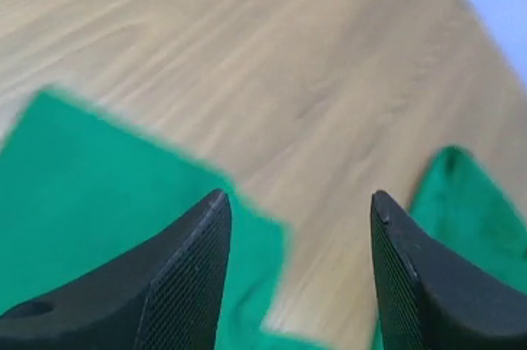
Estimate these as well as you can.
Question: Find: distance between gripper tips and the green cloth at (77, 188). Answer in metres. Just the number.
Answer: 0.163

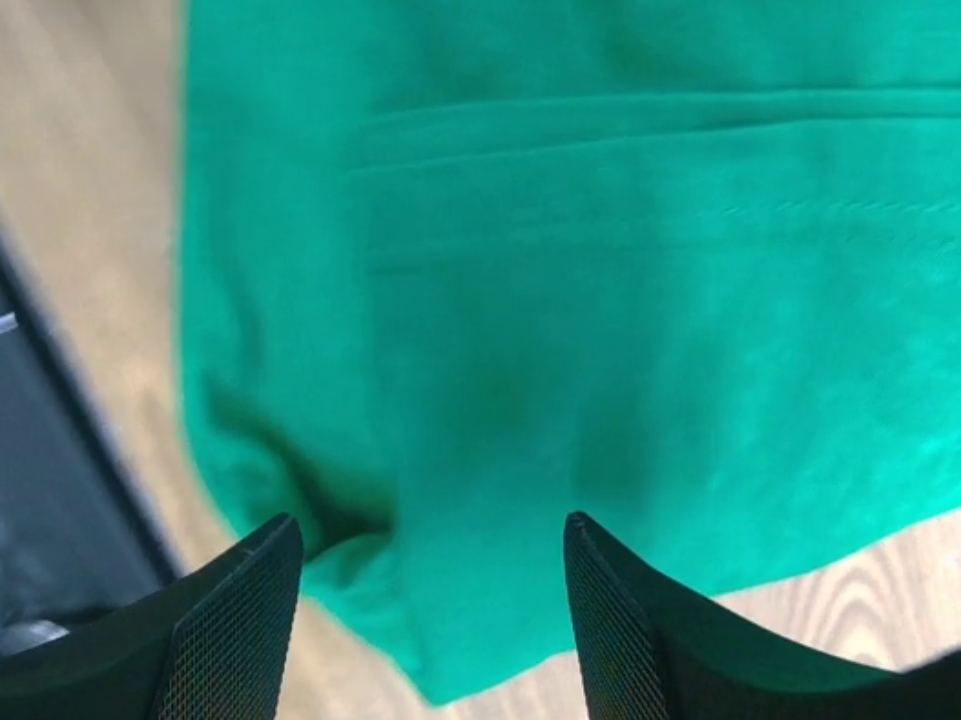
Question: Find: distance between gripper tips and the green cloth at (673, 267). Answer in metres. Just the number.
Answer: 0.075

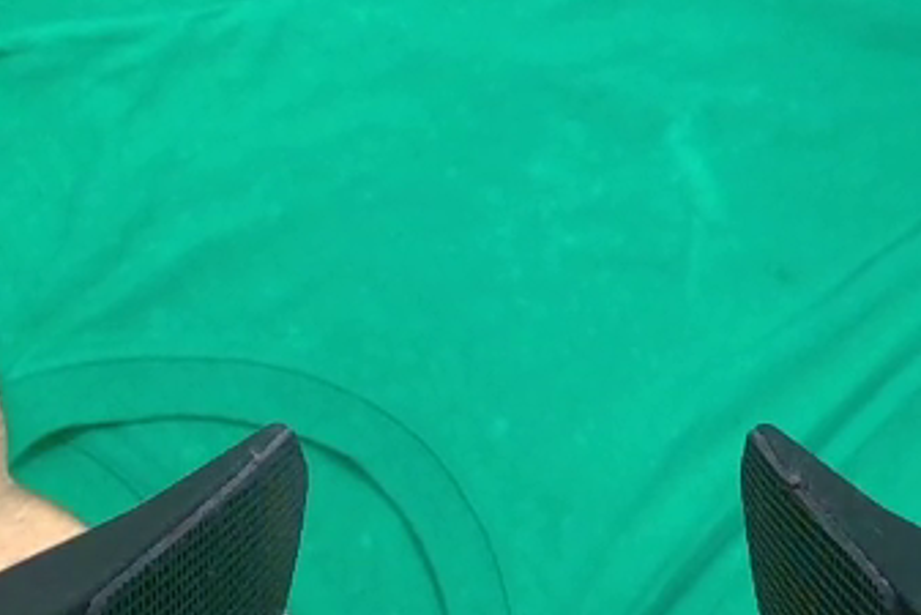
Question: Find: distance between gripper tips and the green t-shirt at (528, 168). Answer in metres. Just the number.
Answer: 0.260

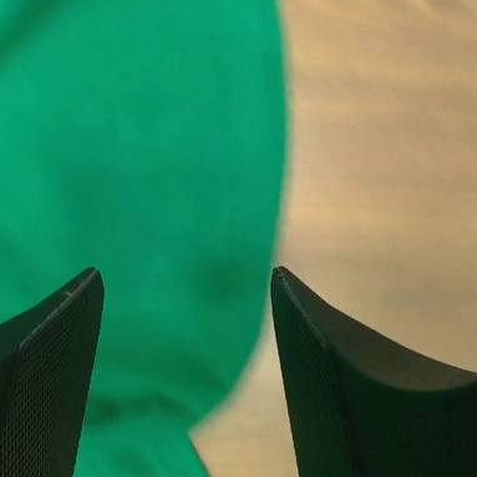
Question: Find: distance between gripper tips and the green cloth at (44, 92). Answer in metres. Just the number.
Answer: 0.119

